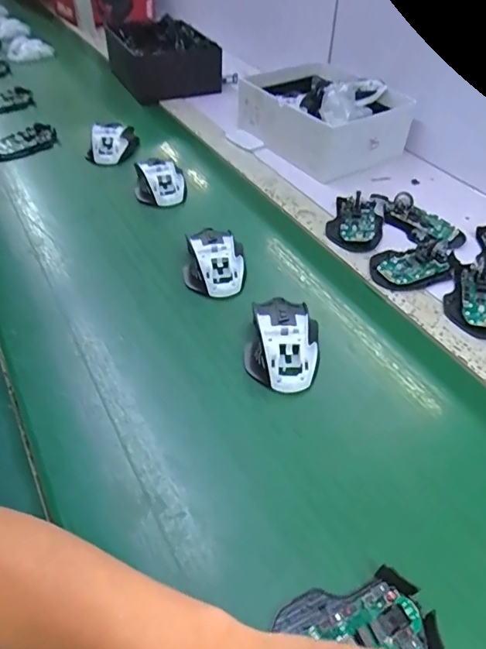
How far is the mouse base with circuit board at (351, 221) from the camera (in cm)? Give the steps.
Edges: (357, 190), (357, 252)
Actual span ≈ 8.5 cm
Span in the image = 252 − 190 = 62 px
Focal length ≈ 450 px
Distance from the camera = focal length × actual span / span in the image = 450 × 8.5 / 62 = 61.7 cm
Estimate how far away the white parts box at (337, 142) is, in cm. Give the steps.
Edges: (238, 84), (404, 149)
Actual span ≈ 30.6 cm
Span in the image = √((404 − 238)² + (149 − 84)²) = 178 px
Distance from the camera = focal length × actual span / span in the image = 450 × 30.6 / 178 = 77.4 cm
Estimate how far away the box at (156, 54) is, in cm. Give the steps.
Edges: (108, 59), (222, 59)
Actual span ≈ 24.3 cm
Span in the image = 222 − 108 = 114 px
Distance from the camera = focal length × actual span / span in the image = 450 × 24.3 / 114 = 95.9 cm
